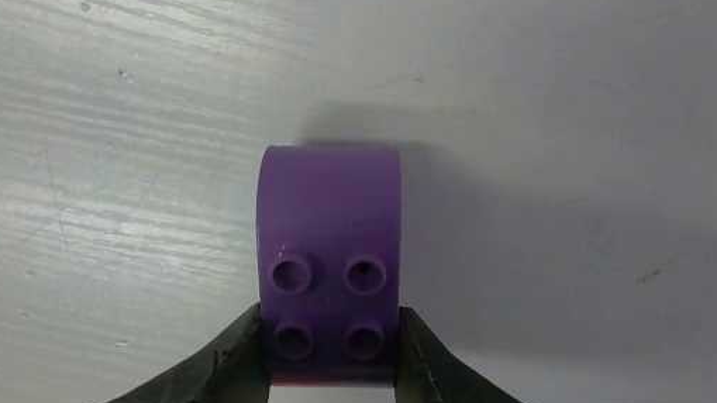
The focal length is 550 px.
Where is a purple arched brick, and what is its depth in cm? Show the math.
Location: (327, 199)
Edge pixels: (328, 147), (328, 382)
Span in pixels = 382 − 147 = 235 px
Actual span ≈ 5.6 cm
Distance = focal length × actual span ÷ span in pixels = 550 × 5.6 ÷ 235 = 13.1 cm
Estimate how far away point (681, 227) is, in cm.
15.3
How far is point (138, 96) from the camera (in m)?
0.151
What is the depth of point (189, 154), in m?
0.155
